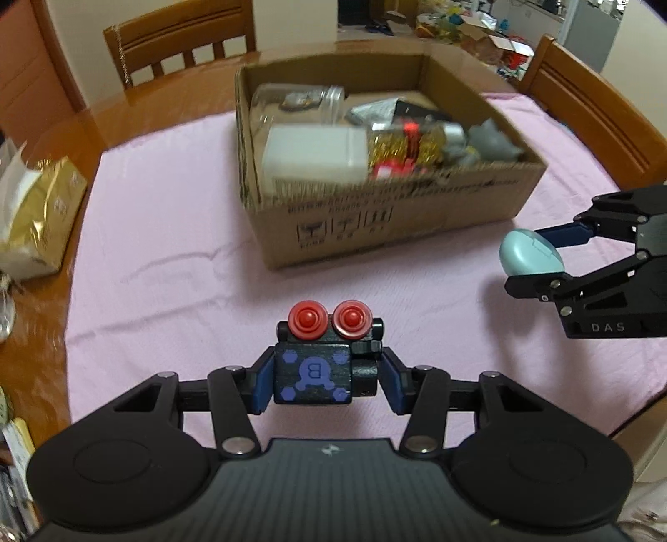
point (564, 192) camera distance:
298mm.
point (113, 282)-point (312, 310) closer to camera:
Point (312, 310).
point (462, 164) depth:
231mm.
